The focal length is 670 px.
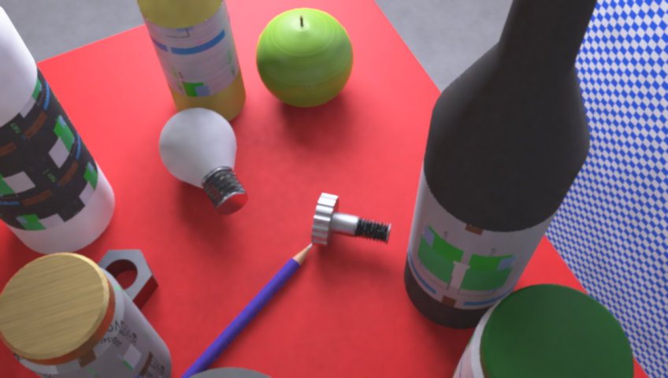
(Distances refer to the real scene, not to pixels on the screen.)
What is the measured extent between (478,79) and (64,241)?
0.33 meters

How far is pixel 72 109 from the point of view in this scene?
1.866 feet

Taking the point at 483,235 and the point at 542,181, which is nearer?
the point at 542,181

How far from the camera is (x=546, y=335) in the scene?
347mm

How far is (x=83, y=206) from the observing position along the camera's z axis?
0.47 metres

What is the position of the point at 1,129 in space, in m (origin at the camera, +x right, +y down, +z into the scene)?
(-0.186, -0.033, 0.377)

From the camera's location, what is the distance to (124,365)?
37.2 centimetres

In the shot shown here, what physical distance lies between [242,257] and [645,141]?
52.1 centimetres

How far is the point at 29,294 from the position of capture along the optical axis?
340mm

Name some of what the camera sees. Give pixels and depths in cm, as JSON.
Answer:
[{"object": "bulb", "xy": [204, 156], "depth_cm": 48.5}, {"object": "bolt", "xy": [343, 224], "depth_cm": 47.9}, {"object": "jar", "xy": [78, 323], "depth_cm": 33.2}]

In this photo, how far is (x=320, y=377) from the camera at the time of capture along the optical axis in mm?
451

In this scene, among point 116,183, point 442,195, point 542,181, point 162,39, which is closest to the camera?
point 542,181

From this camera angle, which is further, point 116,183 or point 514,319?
point 116,183

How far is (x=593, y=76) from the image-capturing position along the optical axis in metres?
0.82

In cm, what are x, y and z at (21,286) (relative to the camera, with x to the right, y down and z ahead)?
(-15.9, 4.9, 34.2)

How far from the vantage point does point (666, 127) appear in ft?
2.41

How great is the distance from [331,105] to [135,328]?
10.44 inches

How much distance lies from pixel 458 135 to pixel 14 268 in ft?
1.17
